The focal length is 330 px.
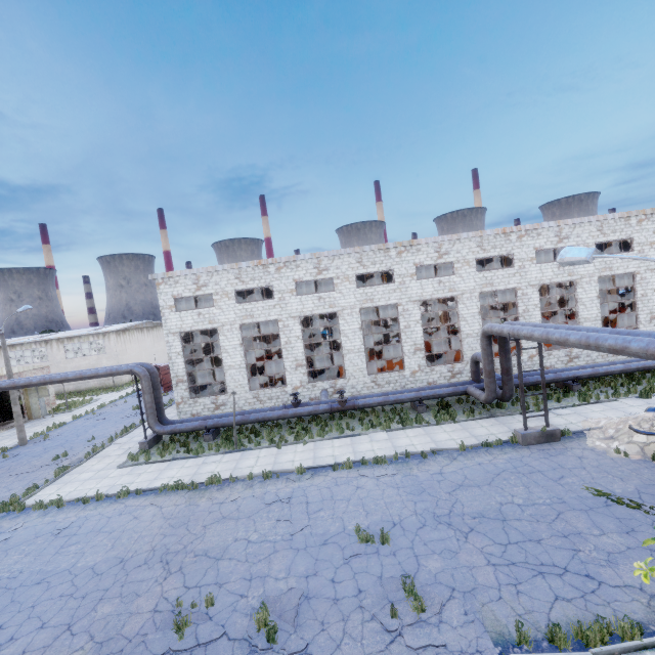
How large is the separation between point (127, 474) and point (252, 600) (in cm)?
1219

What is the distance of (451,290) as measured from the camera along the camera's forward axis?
961 inches

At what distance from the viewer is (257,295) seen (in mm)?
42406

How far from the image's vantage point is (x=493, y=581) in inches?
322

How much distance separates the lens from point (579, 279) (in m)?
24.5

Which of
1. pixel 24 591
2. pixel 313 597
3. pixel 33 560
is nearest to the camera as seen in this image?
pixel 313 597

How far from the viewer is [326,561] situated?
955 centimetres

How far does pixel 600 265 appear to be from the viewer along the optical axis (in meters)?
24.5

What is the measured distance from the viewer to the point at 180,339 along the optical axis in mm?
24484

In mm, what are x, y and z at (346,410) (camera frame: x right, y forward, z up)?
(1184, 20484, -5217)

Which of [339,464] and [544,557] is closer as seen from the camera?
[544,557]

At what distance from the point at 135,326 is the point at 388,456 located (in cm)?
4881

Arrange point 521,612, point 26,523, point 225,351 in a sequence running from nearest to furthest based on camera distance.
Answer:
point 521,612
point 26,523
point 225,351

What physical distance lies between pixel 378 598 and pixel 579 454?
10.6 meters

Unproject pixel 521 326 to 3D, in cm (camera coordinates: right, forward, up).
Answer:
(836, 1412, 2)

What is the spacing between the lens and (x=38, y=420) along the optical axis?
32.4 metres

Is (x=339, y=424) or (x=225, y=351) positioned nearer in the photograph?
(x=339, y=424)

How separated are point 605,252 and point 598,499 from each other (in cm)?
4494

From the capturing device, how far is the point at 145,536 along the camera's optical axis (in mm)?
11805

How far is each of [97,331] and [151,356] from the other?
1034cm

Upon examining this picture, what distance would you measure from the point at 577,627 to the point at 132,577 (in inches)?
455

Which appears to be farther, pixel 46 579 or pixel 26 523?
pixel 26 523

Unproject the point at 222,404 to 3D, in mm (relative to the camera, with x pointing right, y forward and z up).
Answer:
(-7918, 24719, -5832)
